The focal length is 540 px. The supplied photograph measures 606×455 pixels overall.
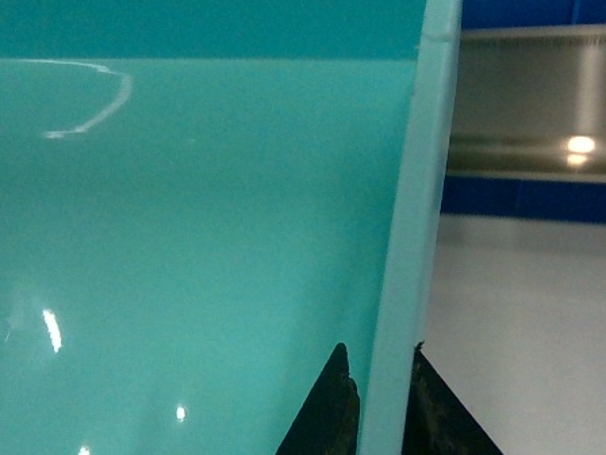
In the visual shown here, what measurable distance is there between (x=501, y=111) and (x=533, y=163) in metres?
0.045

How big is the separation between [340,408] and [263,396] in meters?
0.090

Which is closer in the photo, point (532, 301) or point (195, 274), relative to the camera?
point (195, 274)

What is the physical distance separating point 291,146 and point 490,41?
0.621 feet

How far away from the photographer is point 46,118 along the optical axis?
0.206 m

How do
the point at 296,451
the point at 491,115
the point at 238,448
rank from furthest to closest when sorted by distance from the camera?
the point at 491,115 → the point at 238,448 → the point at 296,451

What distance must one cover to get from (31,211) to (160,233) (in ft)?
0.169

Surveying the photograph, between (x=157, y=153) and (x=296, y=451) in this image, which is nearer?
(x=296, y=451)

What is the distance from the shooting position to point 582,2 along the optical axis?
0.966 ft

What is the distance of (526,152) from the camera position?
0.350 metres

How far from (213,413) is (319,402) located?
96 mm

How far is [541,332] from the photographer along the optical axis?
1.223ft

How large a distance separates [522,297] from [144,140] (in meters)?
0.308

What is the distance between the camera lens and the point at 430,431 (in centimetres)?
7.6

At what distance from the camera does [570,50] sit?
0.303m

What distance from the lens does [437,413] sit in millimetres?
78

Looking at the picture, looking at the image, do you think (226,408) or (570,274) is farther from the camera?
(570,274)

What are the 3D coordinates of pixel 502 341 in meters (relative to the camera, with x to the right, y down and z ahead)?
(0.140, 0.080, 0.373)

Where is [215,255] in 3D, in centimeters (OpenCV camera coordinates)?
(-2.8, 0.9, 17.9)

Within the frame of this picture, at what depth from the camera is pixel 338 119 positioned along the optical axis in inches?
7.03

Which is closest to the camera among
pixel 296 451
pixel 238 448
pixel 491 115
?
pixel 296 451

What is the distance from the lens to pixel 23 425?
0.592 ft

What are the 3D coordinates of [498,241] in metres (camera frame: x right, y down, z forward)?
(0.159, 0.012, 0.436)
